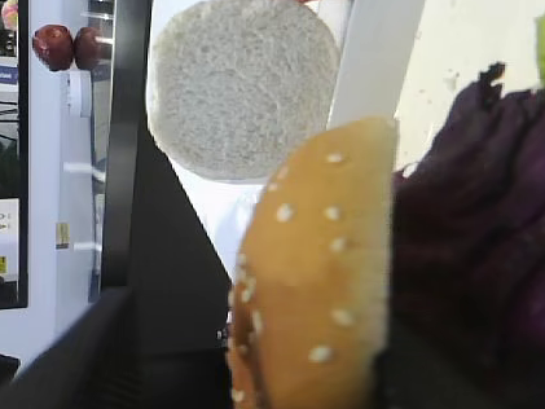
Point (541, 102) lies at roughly 13.4 cm from the camera.
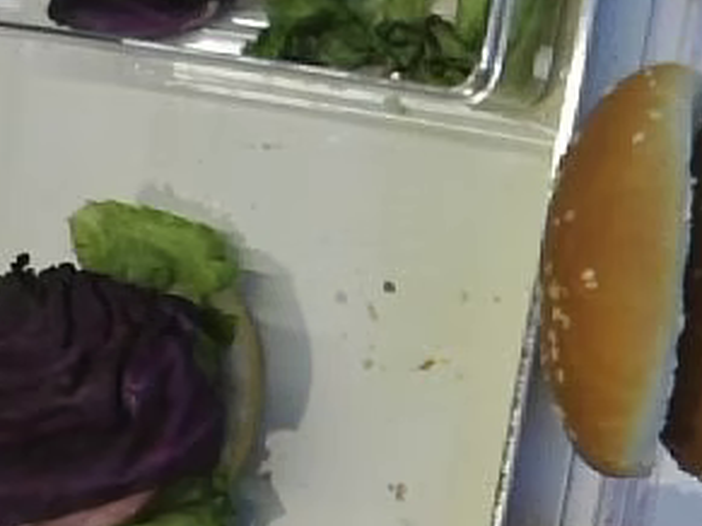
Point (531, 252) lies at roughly 33.4 cm from the camera.
